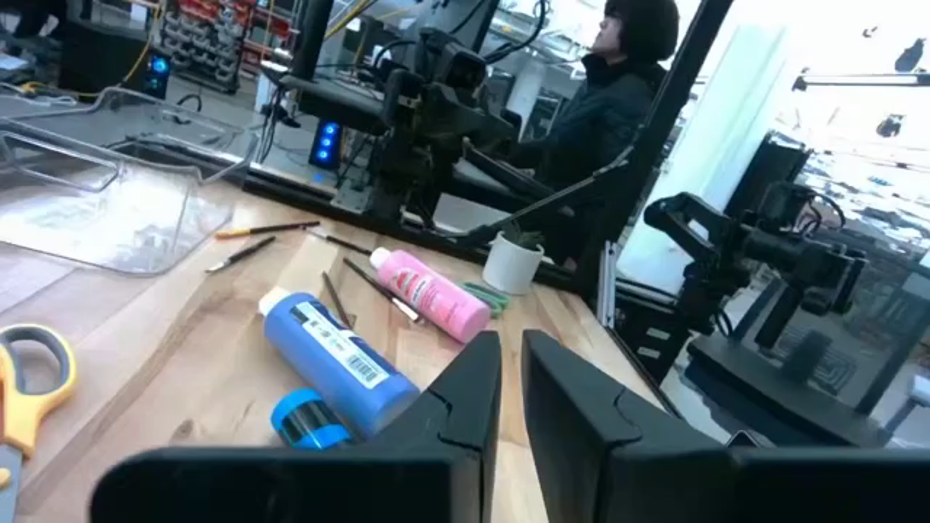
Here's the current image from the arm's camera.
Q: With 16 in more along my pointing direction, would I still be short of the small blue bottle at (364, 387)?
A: no
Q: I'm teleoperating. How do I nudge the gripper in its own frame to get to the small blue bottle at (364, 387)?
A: The gripper should go 8.1 cm to the left, 12.7 cm down and 17.1 cm forward.
